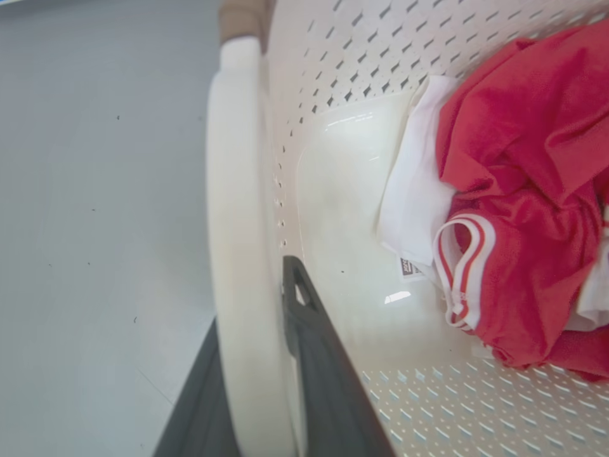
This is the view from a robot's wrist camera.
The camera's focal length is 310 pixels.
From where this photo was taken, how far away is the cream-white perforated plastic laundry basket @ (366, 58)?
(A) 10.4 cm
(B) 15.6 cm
(B)
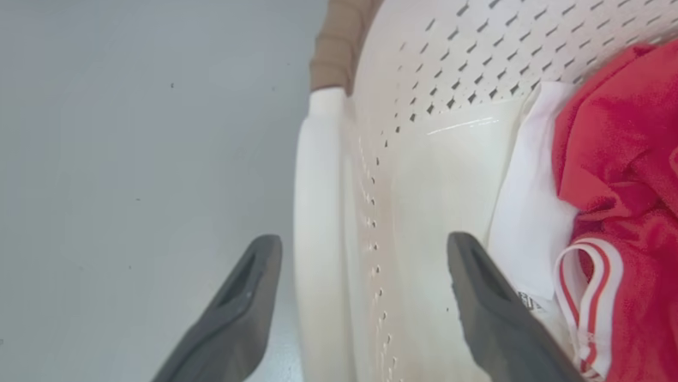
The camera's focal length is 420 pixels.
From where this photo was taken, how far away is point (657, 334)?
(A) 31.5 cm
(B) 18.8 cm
(B)
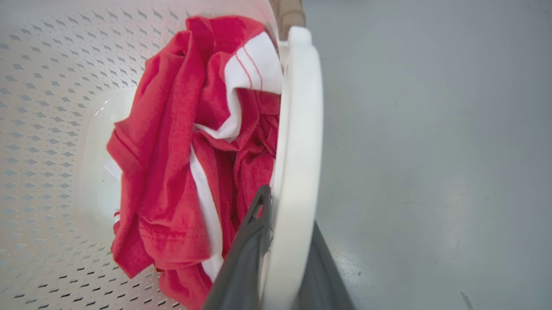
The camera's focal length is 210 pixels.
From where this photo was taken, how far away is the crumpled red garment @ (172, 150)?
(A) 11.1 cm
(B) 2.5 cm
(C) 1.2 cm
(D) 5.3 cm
(A)
